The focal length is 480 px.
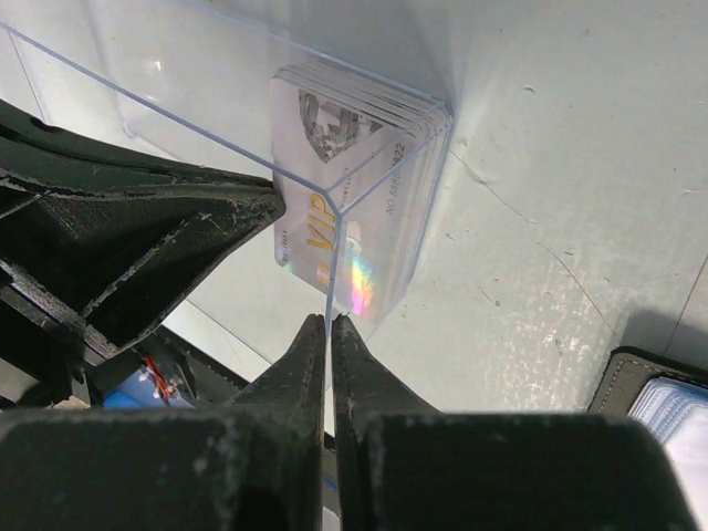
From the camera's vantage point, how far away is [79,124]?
0.313m

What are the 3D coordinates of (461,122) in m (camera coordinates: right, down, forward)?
(0.033, -0.044, 0.149)

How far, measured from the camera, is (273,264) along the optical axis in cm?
26.5

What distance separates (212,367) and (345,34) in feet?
1.140

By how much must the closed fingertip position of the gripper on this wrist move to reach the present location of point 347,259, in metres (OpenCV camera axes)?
(0.005, -0.020, 0.028)

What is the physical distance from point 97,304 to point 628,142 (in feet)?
0.519

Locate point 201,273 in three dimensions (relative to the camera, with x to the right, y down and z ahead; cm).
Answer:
(-5.6, 0.3, 17.1)

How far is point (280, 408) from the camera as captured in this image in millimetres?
77

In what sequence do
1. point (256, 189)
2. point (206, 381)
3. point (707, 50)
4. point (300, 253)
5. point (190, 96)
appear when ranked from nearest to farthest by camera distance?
point (707, 50), point (256, 189), point (300, 253), point (190, 96), point (206, 381)

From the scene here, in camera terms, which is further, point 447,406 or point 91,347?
point 447,406

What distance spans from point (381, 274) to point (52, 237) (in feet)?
0.356

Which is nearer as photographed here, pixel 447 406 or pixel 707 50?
pixel 707 50

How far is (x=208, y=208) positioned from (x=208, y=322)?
240 mm

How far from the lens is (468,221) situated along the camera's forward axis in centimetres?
17.0

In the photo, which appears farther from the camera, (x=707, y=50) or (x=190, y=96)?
(x=190, y=96)

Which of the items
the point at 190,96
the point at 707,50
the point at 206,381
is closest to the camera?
the point at 707,50

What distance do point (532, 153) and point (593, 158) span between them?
16mm

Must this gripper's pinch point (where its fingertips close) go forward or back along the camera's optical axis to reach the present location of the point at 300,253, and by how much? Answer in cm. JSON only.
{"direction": "forward", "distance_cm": 4.4}

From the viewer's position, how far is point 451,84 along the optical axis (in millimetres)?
144

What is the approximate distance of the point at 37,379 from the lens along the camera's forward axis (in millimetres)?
134

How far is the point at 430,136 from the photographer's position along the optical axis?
145 millimetres

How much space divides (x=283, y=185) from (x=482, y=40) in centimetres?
8.2

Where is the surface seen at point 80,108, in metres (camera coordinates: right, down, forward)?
(-0.178, -0.102, 0.299)

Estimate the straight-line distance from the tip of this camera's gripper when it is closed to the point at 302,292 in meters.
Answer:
0.116

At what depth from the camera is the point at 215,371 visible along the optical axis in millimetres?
432

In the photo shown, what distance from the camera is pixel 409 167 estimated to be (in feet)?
0.472

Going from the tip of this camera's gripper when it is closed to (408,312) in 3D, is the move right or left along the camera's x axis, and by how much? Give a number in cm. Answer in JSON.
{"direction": "right", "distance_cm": 3.2}
